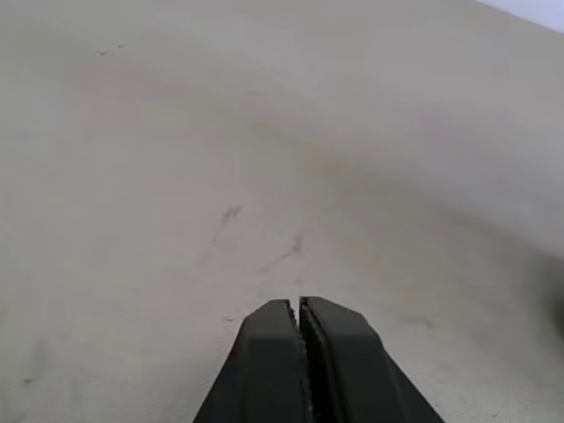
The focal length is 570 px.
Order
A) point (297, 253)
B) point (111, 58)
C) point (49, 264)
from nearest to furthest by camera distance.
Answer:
point (49, 264) → point (297, 253) → point (111, 58)

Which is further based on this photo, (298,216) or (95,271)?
(298,216)

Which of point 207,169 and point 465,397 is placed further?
point 207,169

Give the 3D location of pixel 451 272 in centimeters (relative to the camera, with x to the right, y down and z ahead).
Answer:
(5.5, 2.0, 18.7)

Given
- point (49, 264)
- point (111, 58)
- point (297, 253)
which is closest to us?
point (49, 264)

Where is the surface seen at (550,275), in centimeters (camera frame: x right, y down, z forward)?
(9.7, 2.4, 20.9)

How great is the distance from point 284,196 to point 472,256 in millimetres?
70

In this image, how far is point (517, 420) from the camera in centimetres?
14.0

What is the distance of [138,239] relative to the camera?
0.144m

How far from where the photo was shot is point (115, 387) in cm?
10.5

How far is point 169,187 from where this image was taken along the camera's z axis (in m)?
0.167

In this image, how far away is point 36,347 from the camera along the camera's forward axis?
0.347 ft

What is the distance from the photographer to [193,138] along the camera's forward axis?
19.3cm

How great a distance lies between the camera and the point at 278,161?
0.661 ft

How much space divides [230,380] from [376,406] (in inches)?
0.79

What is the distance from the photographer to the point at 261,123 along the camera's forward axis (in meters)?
0.222

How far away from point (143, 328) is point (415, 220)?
11.7 cm

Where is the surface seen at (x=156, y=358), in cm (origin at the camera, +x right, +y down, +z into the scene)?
(-2.7, 3.1, 11.5)

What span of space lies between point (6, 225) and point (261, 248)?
0.222 ft

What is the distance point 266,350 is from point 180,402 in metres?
0.042

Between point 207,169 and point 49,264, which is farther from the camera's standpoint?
point 207,169

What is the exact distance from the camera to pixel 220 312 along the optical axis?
13.4 cm

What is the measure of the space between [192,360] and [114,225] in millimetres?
46
